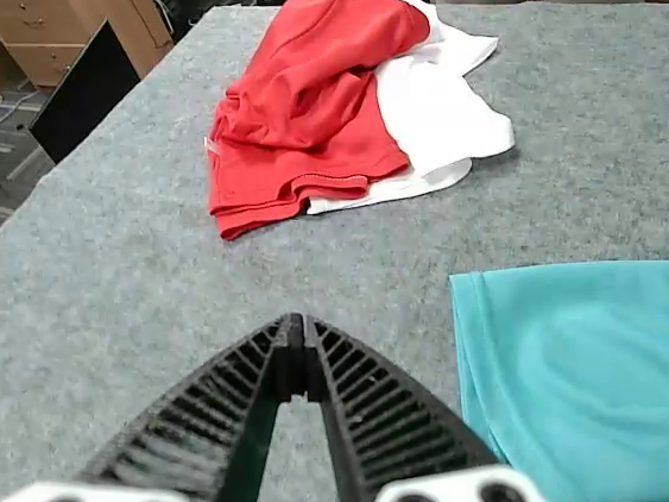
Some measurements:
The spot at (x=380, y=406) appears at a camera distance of 10 centimeters.
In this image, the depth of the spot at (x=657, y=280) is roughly 29 centimeters.
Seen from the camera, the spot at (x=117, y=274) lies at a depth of 46 centimeters.
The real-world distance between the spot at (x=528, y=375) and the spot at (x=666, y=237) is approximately 14 centimeters.
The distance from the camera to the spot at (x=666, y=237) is 34 centimeters.
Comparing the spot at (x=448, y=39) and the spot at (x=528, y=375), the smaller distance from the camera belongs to the spot at (x=528, y=375).
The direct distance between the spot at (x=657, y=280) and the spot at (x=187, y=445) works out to 29 centimeters.
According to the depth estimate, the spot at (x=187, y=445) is 9 centimeters from the camera.
